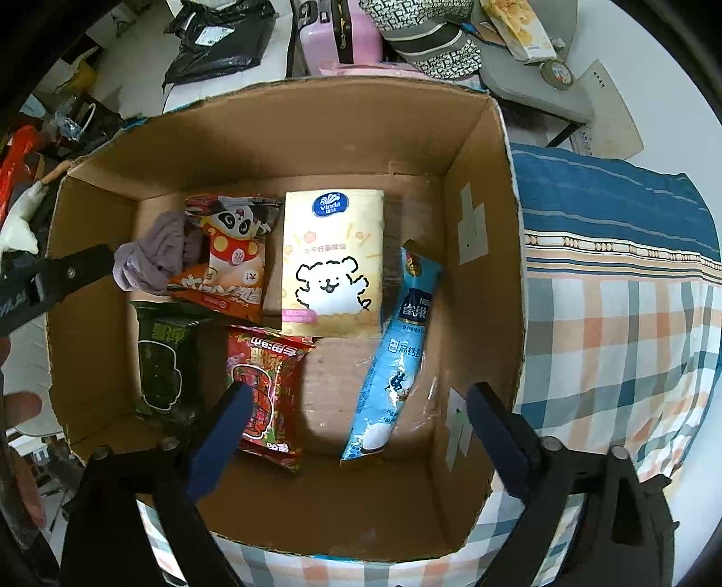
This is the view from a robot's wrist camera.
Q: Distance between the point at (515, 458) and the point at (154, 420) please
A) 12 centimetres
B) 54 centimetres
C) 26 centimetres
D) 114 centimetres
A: C)
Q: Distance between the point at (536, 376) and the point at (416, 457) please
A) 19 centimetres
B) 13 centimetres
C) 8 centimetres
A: B)
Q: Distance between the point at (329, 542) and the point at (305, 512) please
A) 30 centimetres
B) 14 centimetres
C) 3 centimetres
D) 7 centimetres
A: C)
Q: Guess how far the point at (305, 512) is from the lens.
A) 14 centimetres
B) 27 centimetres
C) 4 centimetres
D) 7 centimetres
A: A)
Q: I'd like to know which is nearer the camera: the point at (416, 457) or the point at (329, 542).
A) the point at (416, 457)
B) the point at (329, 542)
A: B)
